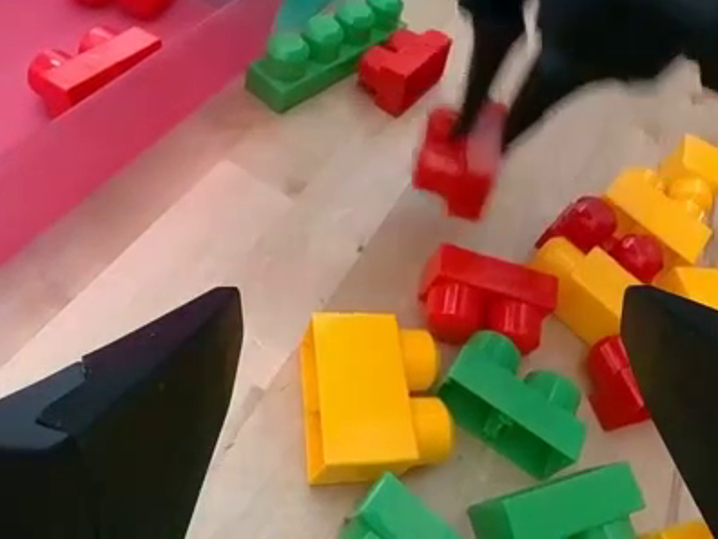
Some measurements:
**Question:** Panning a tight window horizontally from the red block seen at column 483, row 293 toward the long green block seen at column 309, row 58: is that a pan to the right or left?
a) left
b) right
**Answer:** a) left

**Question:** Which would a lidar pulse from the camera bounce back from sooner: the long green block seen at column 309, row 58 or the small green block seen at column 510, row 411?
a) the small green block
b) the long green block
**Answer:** a) the small green block

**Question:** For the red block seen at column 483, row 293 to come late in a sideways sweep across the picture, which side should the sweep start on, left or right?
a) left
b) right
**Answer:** a) left

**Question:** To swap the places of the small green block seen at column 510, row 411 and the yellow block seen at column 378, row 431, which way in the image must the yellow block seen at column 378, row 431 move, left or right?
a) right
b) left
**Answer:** a) right

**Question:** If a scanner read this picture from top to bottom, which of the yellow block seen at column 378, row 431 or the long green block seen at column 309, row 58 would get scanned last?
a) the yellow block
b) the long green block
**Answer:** a) the yellow block

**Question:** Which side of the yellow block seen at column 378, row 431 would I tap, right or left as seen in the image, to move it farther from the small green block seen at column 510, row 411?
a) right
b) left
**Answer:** a) right

